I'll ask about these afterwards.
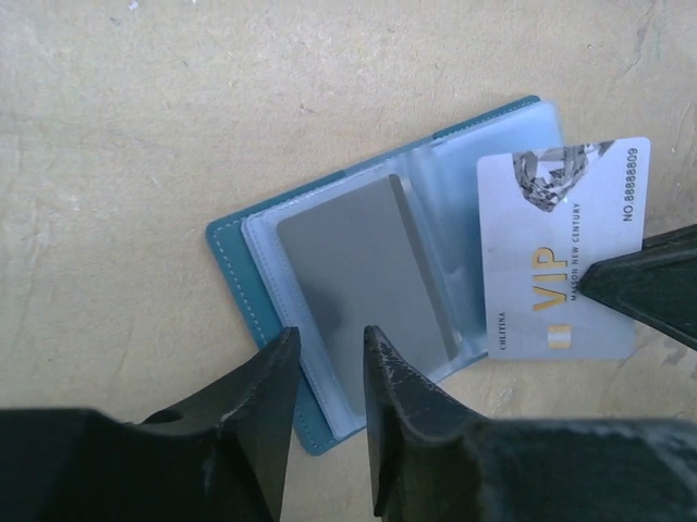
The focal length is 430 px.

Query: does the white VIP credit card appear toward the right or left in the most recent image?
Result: right
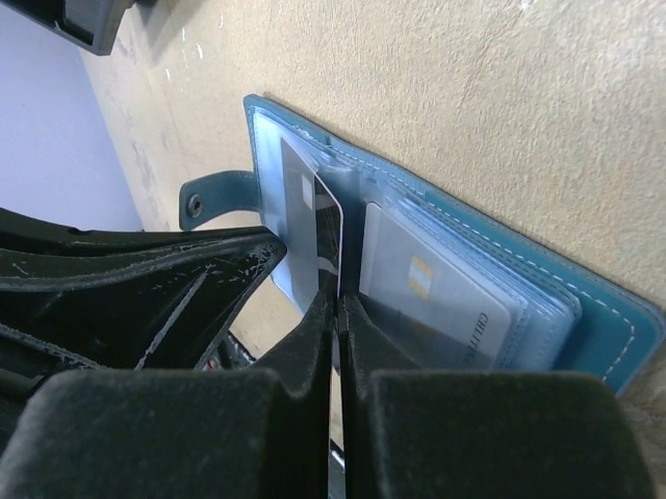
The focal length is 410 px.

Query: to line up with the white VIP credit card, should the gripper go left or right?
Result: right
